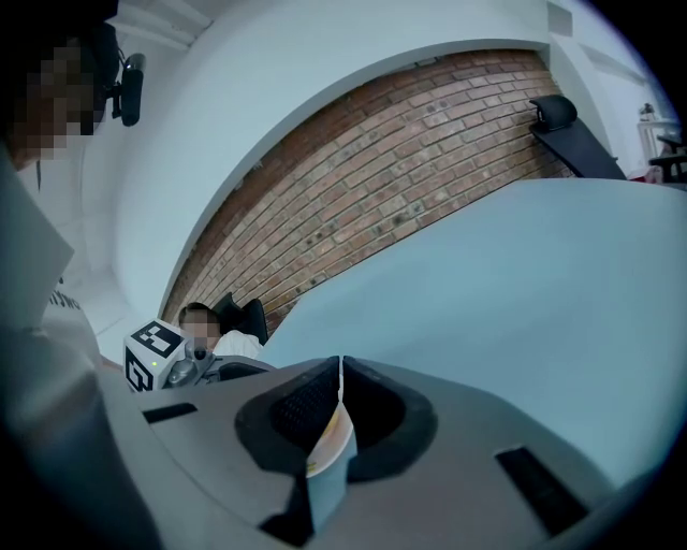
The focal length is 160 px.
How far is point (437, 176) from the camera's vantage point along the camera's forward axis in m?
0.560

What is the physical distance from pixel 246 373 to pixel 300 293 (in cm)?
71.1

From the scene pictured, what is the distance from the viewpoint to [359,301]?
0.421 meters

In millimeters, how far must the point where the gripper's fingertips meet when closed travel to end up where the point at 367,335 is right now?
192

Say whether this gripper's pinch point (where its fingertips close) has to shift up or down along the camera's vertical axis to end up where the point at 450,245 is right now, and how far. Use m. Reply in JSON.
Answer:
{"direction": "up", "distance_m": 0.139}

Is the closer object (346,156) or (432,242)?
(432,242)

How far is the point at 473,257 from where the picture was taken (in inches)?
11.07

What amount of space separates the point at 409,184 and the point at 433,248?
1.137ft

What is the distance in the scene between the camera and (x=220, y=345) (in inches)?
25.84

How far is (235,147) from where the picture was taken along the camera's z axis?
514 millimetres

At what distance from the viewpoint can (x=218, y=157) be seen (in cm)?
53.6

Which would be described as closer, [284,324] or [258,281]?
[284,324]

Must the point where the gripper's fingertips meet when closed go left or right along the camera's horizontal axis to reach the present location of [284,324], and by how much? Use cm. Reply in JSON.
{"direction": "left", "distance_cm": 21.7}

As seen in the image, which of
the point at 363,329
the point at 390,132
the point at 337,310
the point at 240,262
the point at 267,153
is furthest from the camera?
the point at 240,262

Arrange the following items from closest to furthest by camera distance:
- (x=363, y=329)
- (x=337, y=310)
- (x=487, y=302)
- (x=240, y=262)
(x=487, y=302) → (x=363, y=329) → (x=337, y=310) → (x=240, y=262)

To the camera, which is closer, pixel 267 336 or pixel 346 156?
pixel 346 156

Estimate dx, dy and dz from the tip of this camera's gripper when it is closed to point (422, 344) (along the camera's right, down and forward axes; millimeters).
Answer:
(115, 38, 92)

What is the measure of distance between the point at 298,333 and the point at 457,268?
1.445 ft

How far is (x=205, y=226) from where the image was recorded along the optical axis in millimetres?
791

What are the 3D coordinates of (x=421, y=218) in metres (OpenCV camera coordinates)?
(0.341, -0.255, 0.640)

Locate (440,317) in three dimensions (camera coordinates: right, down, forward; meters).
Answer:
(0.147, 0.060, 0.218)

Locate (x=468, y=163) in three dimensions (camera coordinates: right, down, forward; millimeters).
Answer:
(540, -488, 506)

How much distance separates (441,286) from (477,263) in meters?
0.087

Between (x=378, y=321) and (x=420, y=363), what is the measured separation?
0.427 feet

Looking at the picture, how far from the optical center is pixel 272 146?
57.8 centimetres

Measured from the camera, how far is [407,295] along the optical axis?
1.043 ft

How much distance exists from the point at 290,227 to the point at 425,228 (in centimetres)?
62.6
